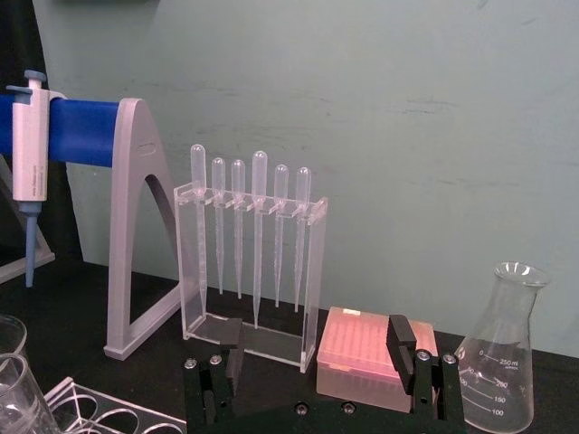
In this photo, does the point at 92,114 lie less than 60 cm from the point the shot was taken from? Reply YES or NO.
YES
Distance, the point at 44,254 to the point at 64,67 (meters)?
Approx. 0.486 m
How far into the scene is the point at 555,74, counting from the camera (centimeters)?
Approx. 57.1 cm
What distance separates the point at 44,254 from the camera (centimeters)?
Approx. 59.1 cm
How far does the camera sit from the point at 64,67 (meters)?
Approx. 0.821 m
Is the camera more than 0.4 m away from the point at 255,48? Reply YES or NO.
YES
